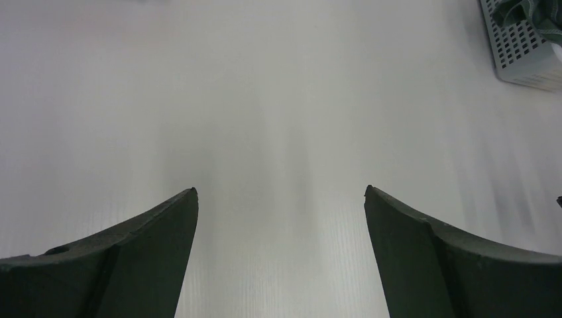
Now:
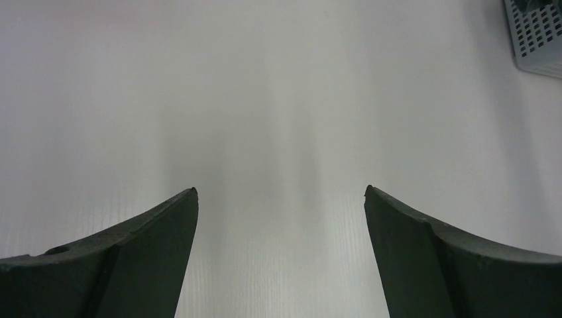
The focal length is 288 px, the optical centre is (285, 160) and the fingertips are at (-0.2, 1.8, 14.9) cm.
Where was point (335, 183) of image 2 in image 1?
[329, 186]
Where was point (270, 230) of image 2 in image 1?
[264, 233]
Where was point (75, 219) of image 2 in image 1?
[74, 225]
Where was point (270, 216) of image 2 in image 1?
[264, 218]
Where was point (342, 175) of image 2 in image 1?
[336, 178]
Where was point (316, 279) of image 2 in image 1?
[310, 282]
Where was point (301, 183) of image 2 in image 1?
[296, 186]
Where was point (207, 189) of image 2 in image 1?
[204, 192]
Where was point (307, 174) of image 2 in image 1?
[302, 177]
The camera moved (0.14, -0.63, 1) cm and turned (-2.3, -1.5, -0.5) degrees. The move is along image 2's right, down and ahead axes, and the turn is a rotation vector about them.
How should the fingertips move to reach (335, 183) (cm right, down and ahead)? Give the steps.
In image 1: (329, 186)
Lens distortion: small
With the camera's turn undone = (329, 186) rotated by (2.3, 1.5, 0.5) degrees = (336, 175)
Shift in y = 175 - 183 = -8 px, too small to triangulate
Depth by eye ~ 32.0 cm
Right of the camera = (x - centre x) * depth / focal length = (335 - 285) * 32.0 / 288 = 5.6 cm
Down from the camera = (y - centre y) * depth / focal length = (183 - 160) * 32.0 / 288 = 2.6 cm
From the fingertips = (right, down, depth) - fingertips = (5.6, 2.6, 32.0) - (-0.2, 1.8, 14.9) = (5.8, 0.8, 17.1) cm
Would closing now pinch that exact spot? no
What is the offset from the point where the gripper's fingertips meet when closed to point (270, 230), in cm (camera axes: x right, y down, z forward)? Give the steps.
In image 1: (264, 233)
Lens distortion: small
With the camera's turn undone = (264, 233) rotated by (2.3, 1.5, 0.5) degrees = (271, 221)
Shift in y = 221 - 230 = -9 px, too small to triangulate
Depth by eye ~ 28.4 cm
Right of the camera ~ -1.6 cm
Down from the camera ~ 7.0 cm
From the fingertips = (right, down, depth) - fingertips = (-1.6, 7.0, 28.4) - (-0.2, 1.8, 14.9) = (-1.4, 5.2, 13.5) cm
Would closing now pinch that exact spot? no
